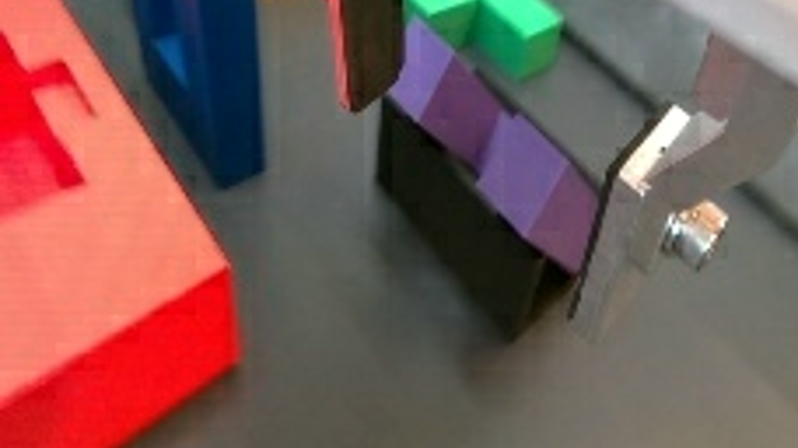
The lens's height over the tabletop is 223 millimeters.
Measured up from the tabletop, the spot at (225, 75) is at 55 millimeters.
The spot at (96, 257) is 53 millimeters above the tabletop.
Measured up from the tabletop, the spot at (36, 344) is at 53 millimeters.
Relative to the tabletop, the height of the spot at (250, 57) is 59 millimeters.
